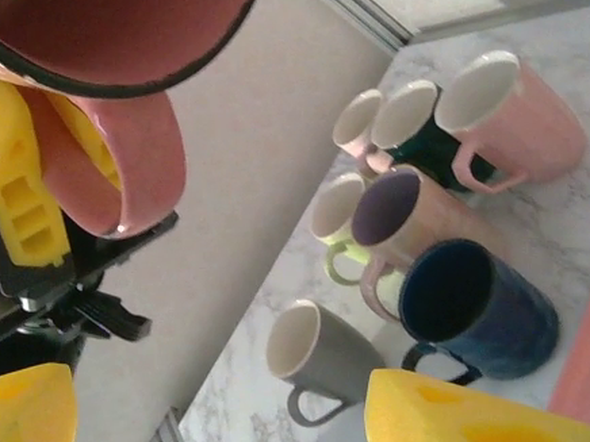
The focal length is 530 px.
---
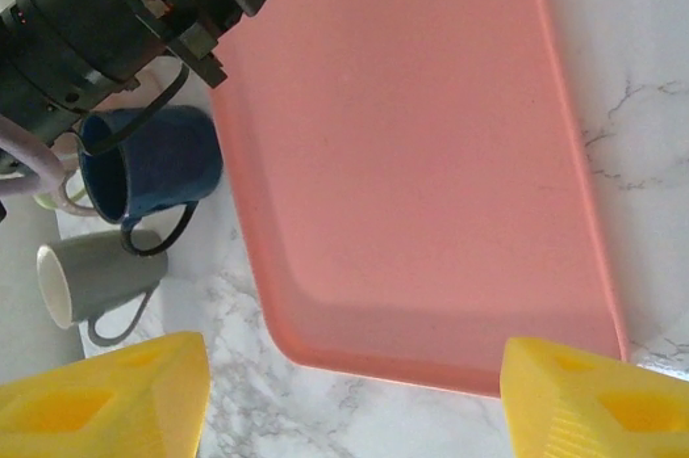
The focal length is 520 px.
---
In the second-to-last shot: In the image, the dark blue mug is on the right.
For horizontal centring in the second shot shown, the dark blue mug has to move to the right.
